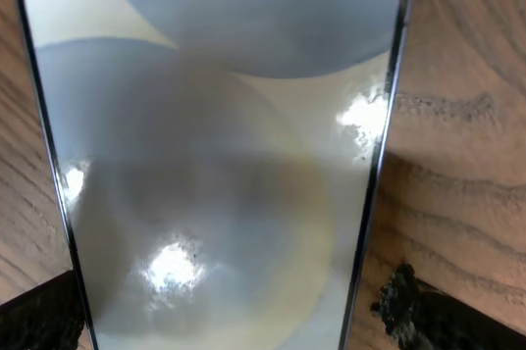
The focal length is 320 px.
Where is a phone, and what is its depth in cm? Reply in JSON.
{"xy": [215, 101], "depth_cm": 7.4}
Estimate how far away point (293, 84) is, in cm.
7.3
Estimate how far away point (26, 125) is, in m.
0.079
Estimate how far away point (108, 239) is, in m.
0.088
